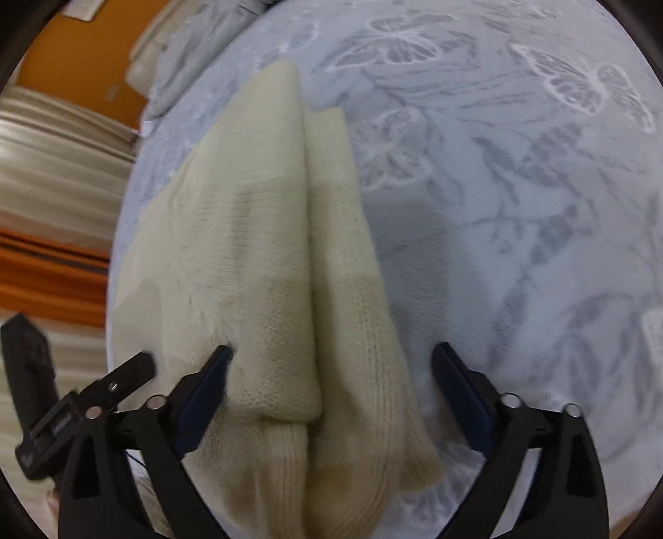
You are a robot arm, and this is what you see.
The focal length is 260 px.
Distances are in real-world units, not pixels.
Length of the straight line joining the spot at (x=337, y=207) and the spot at (x=355, y=241)?
20 millimeters
Tell me which of the spot at (x=119, y=197) and the spot at (x=484, y=168) sits nearer to the lens.
Options: the spot at (x=119, y=197) | the spot at (x=484, y=168)
the spot at (x=484, y=168)
Tell me how far into the scene the spot at (x=307, y=422) sits, measured from the camera.
Options: 68 millimeters | 96 millimeters
96 millimeters
please estimate depth for the spot at (x=446, y=384)
Options: 807 millimeters | 186 millimeters | 89 millimeters | 387 millimeters
89 millimeters
